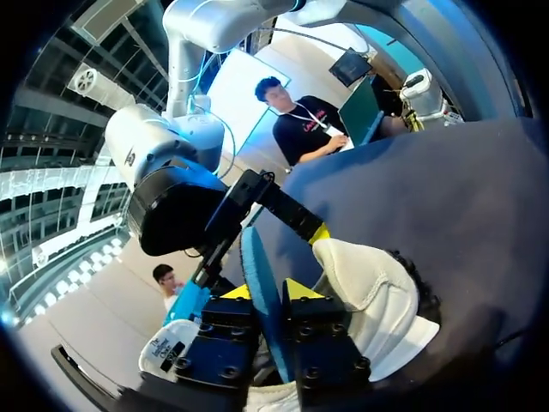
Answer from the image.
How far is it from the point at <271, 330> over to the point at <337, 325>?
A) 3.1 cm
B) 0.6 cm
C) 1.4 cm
A) 3.1 cm
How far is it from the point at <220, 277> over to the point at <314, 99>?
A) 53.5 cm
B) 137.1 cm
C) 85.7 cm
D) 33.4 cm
B) 137.1 cm
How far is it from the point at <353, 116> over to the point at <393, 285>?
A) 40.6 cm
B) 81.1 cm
B) 81.1 cm
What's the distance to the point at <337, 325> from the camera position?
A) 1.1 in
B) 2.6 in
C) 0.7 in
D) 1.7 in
B) 2.6 in
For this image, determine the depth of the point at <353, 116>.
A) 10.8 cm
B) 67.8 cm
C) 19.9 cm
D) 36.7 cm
B) 67.8 cm
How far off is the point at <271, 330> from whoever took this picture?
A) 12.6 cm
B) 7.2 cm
B) 7.2 cm
